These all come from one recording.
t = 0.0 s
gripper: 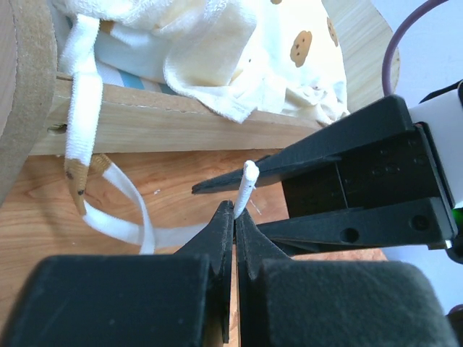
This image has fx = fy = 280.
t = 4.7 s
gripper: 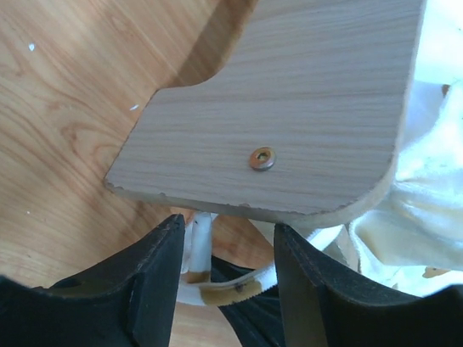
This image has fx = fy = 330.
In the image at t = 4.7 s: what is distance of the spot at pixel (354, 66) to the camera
6.1 inches.
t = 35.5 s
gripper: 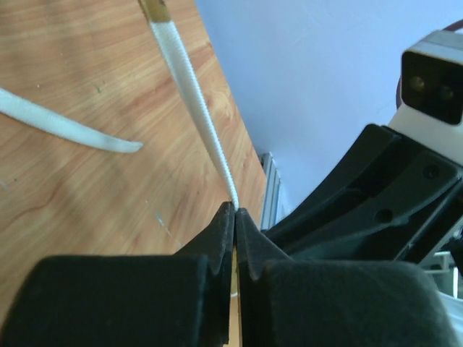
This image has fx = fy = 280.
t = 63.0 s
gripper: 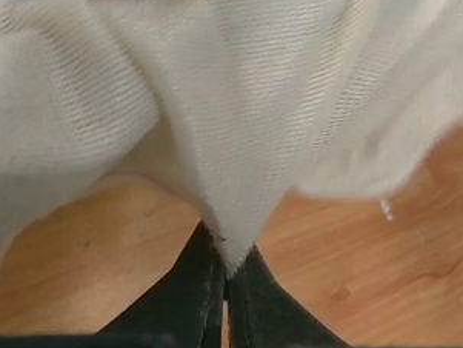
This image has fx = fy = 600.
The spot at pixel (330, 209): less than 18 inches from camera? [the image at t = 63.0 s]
Yes.
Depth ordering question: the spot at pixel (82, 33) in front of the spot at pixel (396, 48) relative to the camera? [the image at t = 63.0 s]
Yes.
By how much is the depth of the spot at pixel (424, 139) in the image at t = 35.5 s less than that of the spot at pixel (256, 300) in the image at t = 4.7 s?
1.2 inches.
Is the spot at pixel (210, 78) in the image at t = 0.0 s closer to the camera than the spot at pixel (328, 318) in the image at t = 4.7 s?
No.
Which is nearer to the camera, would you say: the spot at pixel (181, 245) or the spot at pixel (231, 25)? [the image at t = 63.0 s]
The spot at pixel (231, 25).
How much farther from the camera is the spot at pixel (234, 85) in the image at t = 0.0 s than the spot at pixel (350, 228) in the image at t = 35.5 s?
2.6 inches.
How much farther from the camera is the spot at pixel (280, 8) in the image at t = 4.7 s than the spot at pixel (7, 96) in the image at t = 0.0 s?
4.2 inches.
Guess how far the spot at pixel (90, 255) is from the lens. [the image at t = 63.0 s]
8.0 inches.
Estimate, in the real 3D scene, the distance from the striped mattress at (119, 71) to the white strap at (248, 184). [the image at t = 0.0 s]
5.8 inches.
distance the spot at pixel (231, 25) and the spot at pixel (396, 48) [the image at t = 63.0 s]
1.4 inches.
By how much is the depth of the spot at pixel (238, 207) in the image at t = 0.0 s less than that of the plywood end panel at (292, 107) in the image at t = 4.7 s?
1.3 inches.
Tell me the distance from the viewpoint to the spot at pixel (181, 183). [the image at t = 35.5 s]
10.3 inches.
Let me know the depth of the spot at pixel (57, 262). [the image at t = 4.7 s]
6.7 inches.
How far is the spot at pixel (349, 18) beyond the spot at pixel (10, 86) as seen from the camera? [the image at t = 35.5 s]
12.2 inches.
